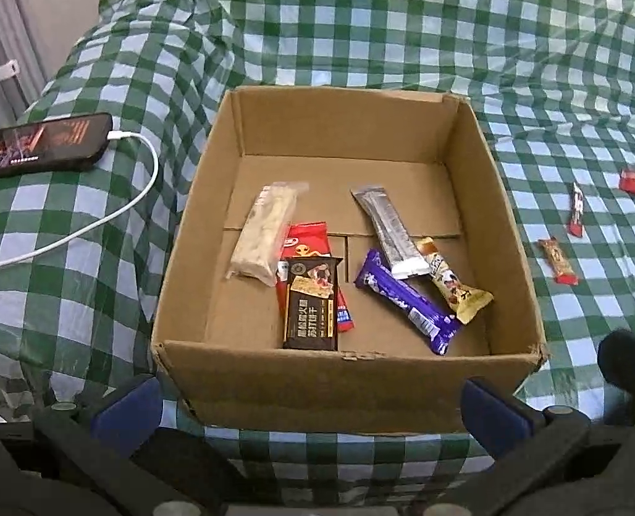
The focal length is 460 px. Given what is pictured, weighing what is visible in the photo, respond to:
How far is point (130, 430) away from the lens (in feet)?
0.360

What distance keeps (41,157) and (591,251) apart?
24.79 inches

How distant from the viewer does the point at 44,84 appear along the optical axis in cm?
92.3

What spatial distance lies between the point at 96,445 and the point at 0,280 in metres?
0.298

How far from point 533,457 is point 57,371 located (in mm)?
322

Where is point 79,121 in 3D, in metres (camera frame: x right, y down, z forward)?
(-0.241, -0.140, 0.408)

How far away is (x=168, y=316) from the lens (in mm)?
327

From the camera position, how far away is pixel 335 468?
395mm

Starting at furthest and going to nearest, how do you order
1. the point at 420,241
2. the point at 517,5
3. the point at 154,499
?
the point at 517,5 > the point at 420,241 > the point at 154,499

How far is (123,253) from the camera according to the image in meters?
0.394

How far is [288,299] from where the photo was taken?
412mm

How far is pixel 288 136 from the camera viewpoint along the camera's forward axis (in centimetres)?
55.7

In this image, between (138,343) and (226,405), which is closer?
(226,405)

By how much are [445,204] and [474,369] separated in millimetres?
270

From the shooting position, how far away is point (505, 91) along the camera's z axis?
70.8cm

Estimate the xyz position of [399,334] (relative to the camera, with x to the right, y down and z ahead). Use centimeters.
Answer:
(7.5, 7.0, 41.4)

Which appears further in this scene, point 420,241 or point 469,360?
point 420,241

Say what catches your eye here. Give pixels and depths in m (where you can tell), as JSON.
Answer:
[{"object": "gold bar", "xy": [453, 282], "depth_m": 0.414}, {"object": "dark brown pack", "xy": [311, 304], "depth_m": 0.407}, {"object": "silver bar", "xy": [390, 233], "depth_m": 0.470}, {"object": "white cable", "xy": [80, 232]}, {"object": "red pack", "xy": [311, 243], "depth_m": 0.477}, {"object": "purple bar", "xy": [405, 302], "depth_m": 0.408}]
